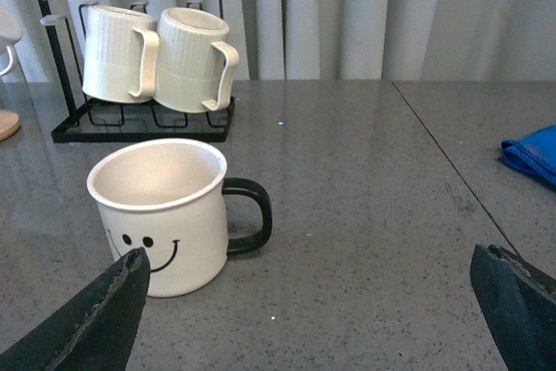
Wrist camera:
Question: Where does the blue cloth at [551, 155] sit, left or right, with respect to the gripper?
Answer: right

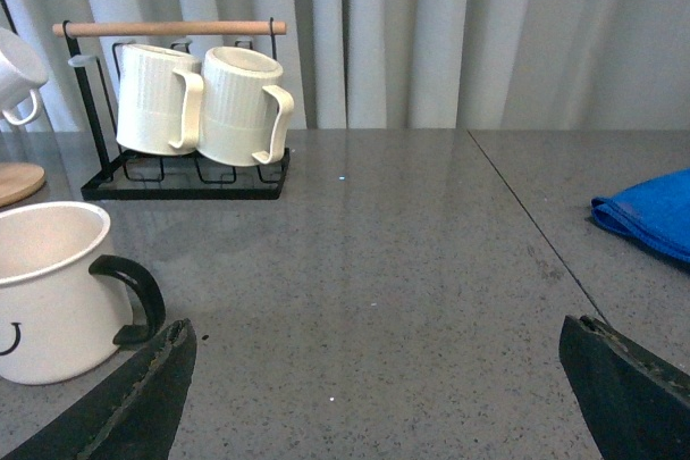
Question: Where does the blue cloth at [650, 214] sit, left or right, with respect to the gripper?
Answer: right

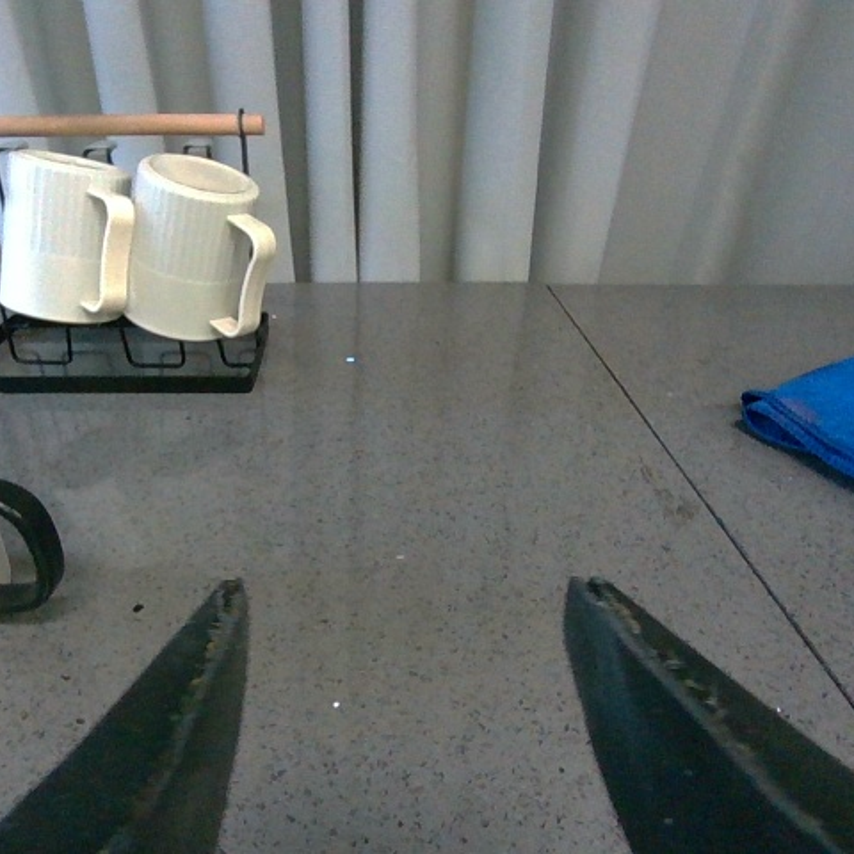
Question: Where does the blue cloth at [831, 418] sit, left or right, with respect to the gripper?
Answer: right

